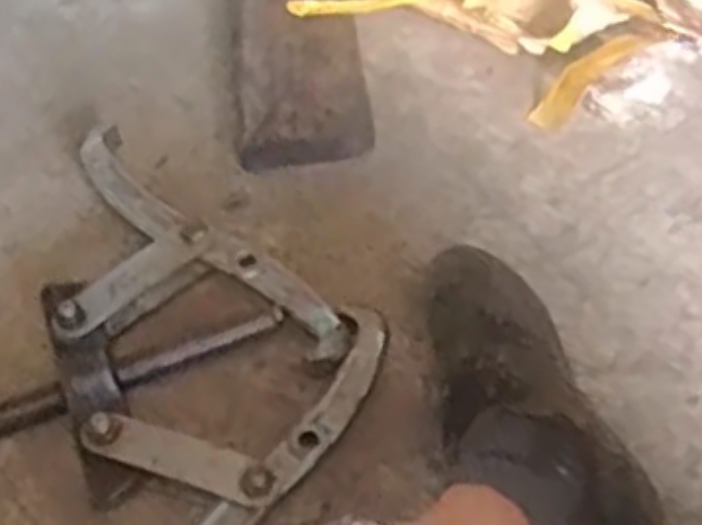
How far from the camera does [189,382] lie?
2.945 feet

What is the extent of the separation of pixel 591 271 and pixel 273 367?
10.84 inches

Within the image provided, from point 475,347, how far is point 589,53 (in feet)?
1.317

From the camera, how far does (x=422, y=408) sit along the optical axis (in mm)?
889

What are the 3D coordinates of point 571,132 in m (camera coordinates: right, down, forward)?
(0.198, -0.118, 1.058)

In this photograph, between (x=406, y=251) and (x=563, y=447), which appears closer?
(x=563, y=447)

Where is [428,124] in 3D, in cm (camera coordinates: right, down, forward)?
(7.0, -12.6, 106.4)

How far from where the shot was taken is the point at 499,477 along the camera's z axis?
75.6 cm

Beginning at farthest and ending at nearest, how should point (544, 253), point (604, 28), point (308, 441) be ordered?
1. point (604, 28)
2. point (544, 253)
3. point (308, 441)

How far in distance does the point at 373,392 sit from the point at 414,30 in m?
0.424

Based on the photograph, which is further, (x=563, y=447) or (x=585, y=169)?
(x=585, y=169)

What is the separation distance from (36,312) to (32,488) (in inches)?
7.04

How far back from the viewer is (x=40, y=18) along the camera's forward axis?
1208mm

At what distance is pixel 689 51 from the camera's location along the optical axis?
1110 mm

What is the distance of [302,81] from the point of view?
3.567 ft

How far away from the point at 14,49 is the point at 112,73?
11.5cm

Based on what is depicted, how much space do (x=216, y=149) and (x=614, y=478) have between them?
48.2 cm

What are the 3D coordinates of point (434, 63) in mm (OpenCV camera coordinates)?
(80, -192, 1124)

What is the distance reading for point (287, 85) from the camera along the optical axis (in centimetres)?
109.2

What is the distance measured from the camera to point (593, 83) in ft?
3.504

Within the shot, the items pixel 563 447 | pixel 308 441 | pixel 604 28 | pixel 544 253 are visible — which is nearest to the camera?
pixel 563 447

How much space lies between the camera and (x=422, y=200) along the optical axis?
1016 mm
